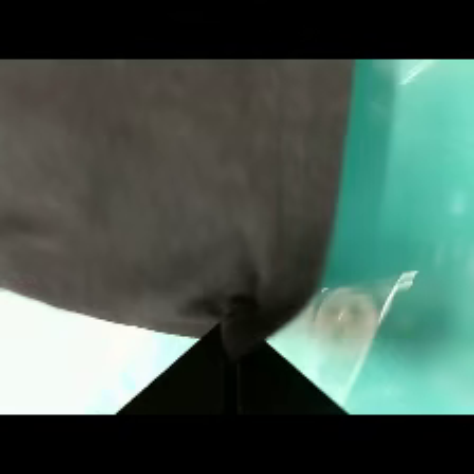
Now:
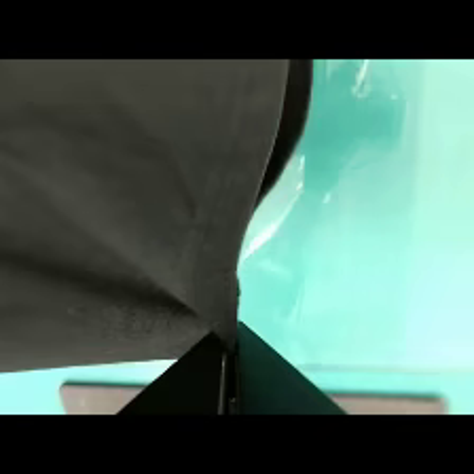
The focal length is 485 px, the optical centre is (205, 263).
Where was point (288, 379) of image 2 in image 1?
on the gripper
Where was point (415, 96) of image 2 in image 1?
out of view
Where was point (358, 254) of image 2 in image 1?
out of view
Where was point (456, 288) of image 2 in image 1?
out of view
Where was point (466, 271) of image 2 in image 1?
out of view
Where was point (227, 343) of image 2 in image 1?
on the gripper
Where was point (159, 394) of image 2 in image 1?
on the gripper
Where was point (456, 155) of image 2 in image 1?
out of view
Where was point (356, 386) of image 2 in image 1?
out of view
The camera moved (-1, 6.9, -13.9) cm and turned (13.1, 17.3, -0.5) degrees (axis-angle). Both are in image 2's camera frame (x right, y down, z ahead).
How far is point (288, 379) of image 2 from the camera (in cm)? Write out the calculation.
Match in image 1: it moves with the camera, so can't triangulate
Depth ~ 11.9 cm
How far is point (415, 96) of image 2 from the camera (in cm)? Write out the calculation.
Match in image 1: out of view, so can't triangulate
Depth ~ 23.6 cm
